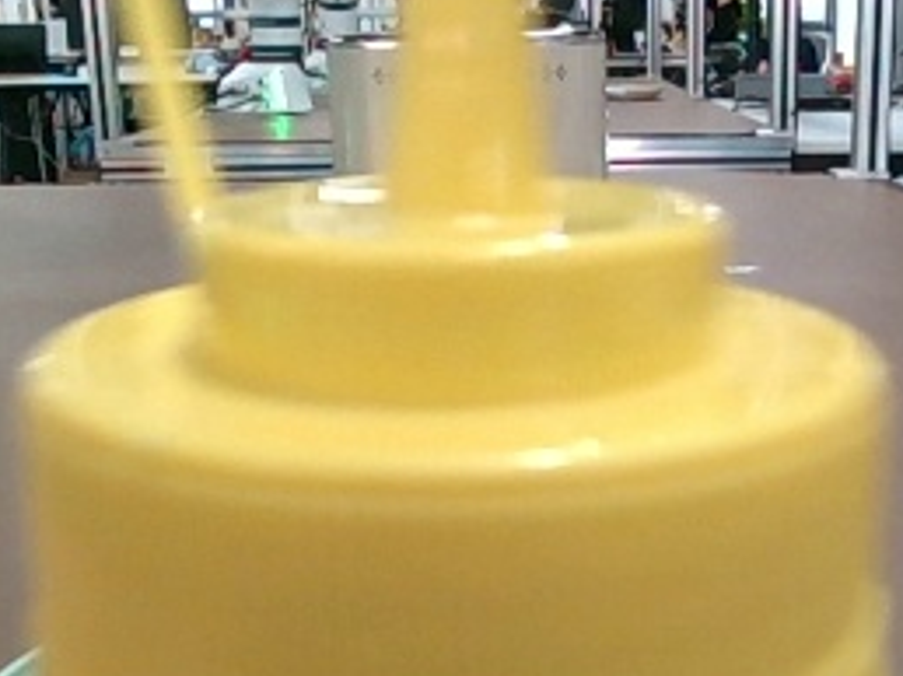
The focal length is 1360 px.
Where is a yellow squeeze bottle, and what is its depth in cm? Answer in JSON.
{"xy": [453, 520], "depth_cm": 7.3}
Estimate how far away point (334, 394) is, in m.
0.08
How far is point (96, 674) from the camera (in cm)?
8.0
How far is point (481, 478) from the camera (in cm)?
7.3
